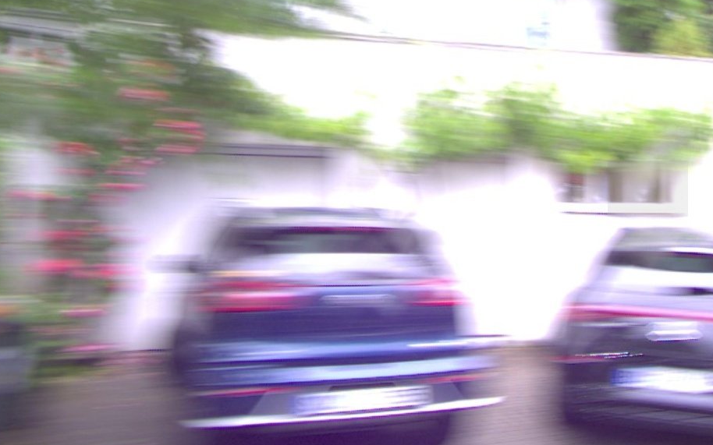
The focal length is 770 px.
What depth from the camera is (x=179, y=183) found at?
8.71 metres

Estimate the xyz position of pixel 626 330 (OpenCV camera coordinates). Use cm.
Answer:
(170, 65, 467)

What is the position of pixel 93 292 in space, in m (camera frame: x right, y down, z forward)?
(-2.77, 0.73, 8.40)

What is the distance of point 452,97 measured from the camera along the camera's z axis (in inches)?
345

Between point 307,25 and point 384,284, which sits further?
point 384,284

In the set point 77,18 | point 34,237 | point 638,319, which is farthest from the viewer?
point 34,237

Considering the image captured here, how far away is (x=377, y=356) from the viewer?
424 centimetres

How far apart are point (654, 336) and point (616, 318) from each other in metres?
0.25

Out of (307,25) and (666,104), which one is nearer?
(307,25)

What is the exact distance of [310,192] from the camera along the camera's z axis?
8983mm

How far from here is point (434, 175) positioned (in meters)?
9.15

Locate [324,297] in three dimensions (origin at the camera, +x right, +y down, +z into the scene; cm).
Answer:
(-17, 40, 423)

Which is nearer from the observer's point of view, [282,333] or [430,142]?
[282,333]

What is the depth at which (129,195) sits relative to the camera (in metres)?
8.69

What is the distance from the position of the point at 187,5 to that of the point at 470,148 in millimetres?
6153

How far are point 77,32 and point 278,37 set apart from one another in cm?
92

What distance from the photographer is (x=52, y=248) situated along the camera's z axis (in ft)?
27.3

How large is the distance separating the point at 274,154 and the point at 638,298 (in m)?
5.21

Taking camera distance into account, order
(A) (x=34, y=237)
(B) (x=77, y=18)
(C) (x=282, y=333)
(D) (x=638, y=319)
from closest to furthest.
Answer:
(B) (x=77, y=18) < (C) (x=282, y=333) < (D) (x=638, y=319) < (A) (x=34, y=237)

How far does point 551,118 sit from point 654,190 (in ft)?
7.65

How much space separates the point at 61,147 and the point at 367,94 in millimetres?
4865

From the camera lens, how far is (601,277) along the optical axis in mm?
4693

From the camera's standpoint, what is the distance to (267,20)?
10.6ft
